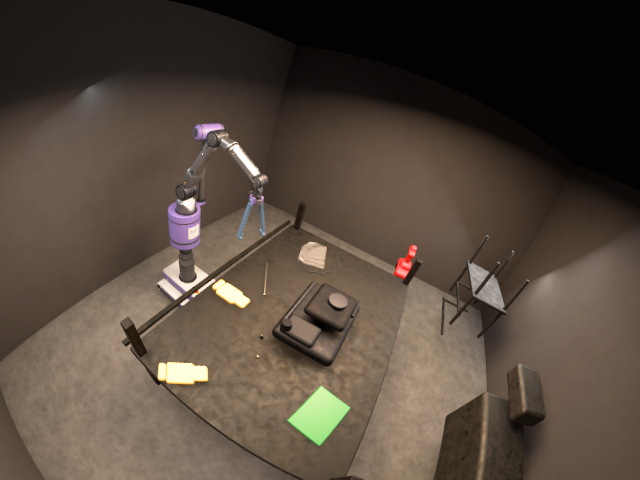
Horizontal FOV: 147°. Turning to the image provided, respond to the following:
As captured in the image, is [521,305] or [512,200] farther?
[512,200]

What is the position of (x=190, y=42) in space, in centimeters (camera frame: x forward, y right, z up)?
(166.7, -127.3, 194.2)

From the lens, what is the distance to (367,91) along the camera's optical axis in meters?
3.009

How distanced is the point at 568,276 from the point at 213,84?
4528 mm

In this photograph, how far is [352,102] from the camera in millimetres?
3164

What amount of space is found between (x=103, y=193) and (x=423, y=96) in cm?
385.3

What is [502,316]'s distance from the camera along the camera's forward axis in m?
2.817

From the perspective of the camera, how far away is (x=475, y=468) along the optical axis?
34.42 inches

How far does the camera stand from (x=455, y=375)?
2.388m

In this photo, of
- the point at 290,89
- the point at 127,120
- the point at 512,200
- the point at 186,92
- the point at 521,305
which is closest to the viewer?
the point at 127,120

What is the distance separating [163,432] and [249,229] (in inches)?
116.96

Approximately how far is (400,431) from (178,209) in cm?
275.9

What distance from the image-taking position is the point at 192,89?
6.764 ft

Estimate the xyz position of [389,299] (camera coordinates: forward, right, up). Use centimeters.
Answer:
(204.1, 59.7, -51.1)

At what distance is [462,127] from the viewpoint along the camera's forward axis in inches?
105.71

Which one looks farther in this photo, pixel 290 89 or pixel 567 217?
pixel 290 89

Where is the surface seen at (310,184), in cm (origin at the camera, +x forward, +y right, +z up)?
(400.1, -15.5, 90.7)

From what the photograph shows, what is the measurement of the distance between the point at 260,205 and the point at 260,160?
2.672 m

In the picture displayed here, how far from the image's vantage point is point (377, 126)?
10.425ft

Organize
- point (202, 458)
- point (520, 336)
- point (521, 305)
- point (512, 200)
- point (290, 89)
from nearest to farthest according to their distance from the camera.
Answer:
point (202, 458) → point (520, 336) → point (521, 305) → point (512, 200) → point (290, 89)

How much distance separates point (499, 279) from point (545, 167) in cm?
188.0

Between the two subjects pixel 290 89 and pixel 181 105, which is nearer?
pixel 181 105

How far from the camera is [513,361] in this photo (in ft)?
6.793
